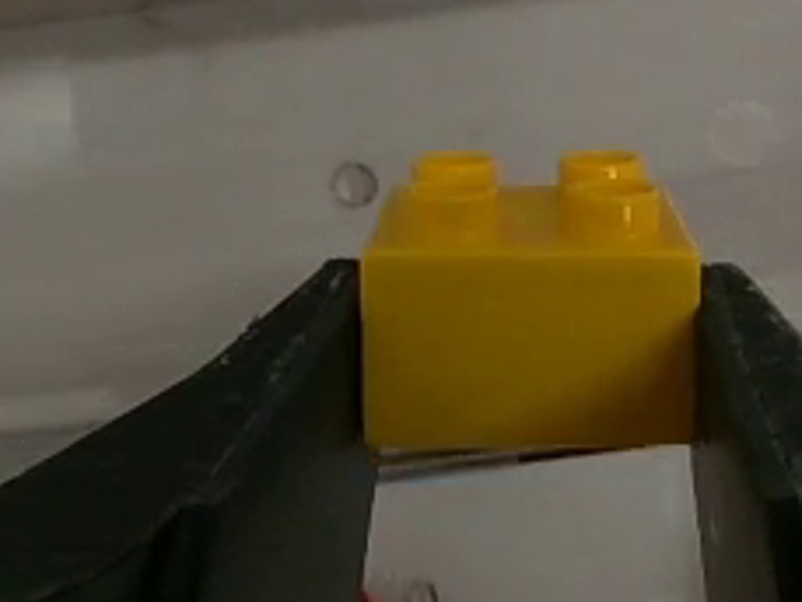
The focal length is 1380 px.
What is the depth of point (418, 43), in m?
0.253
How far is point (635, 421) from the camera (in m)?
0.127
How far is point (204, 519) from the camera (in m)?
0.081
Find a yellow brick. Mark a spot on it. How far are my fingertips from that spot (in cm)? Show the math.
Where the fingertips would meet: at (530, 291), depth ≈ 14.9 cm
Yellow brick: at (530, 313), depth ≈ 12.6 cm
Ahead = object depth - fingertip depth = 12.6 - 14.9 = -2.3 cm
Right of the fingertips ≈ 0.1 cm
Down from the fingertips ≈ -0.1 cm
Distance = √(ahead² + right² + down²) = √((-2.3)² + 0.1² + (-0.1)²) = 2.3 cm
